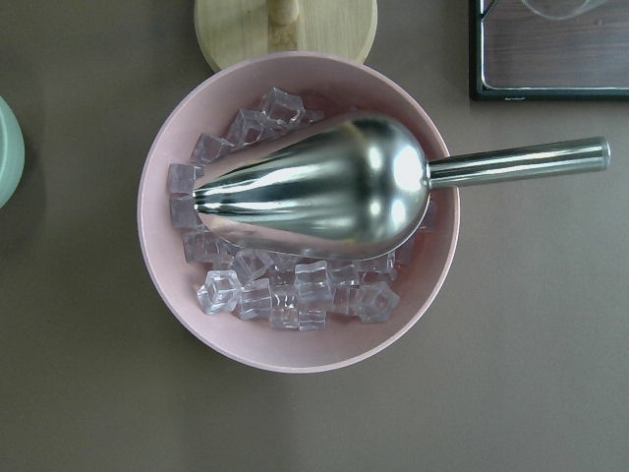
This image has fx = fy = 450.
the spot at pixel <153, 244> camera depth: 28.9 centimeters
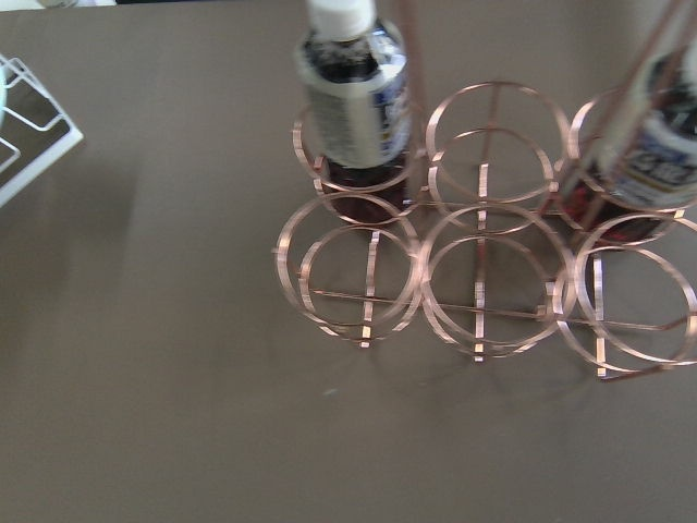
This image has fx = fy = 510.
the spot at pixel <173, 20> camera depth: 56.5 centimeters
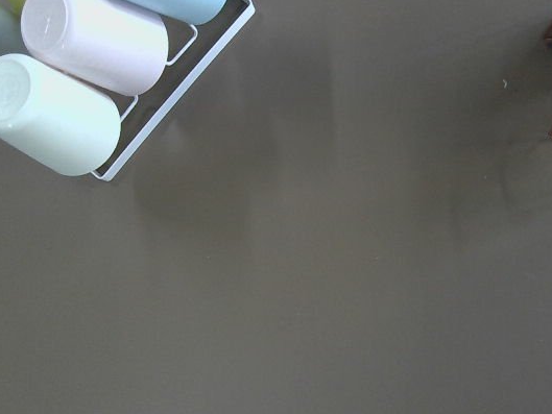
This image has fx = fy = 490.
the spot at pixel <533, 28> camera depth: 43.1 centimeters
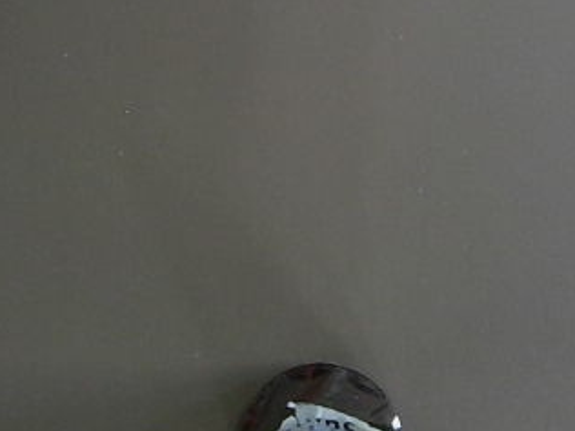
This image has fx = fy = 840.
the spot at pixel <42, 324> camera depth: 35.6 centimeters
